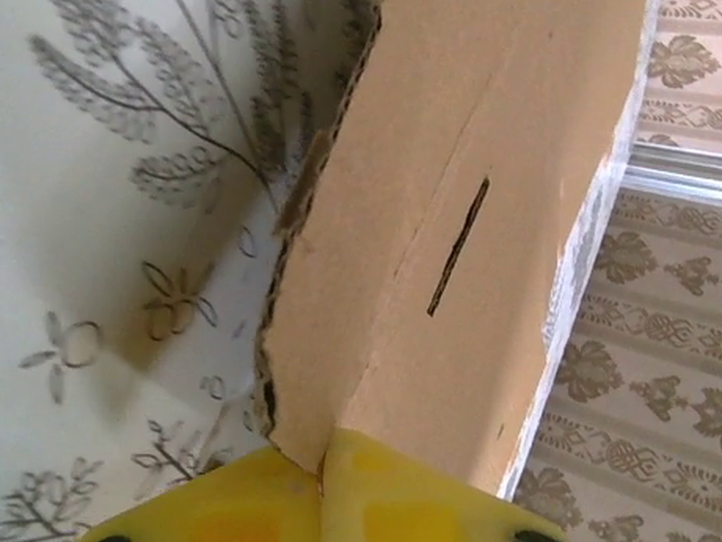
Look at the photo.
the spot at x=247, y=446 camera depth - 4 inches.
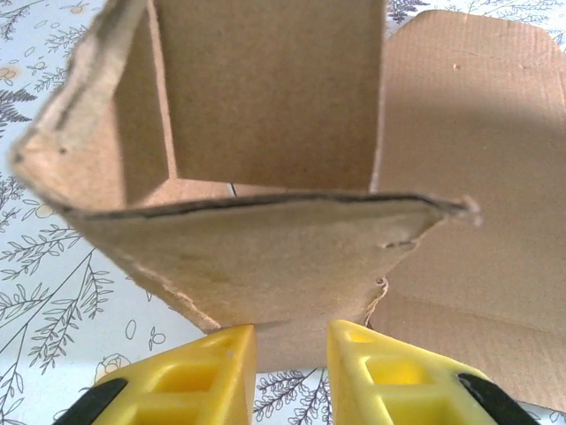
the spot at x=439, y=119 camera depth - 9 inches.
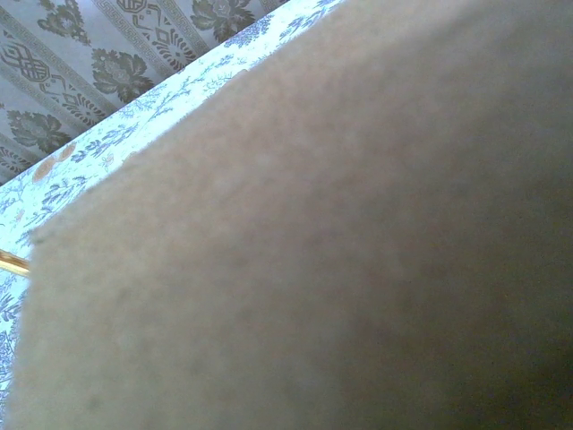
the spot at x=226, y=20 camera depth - 15 inches.
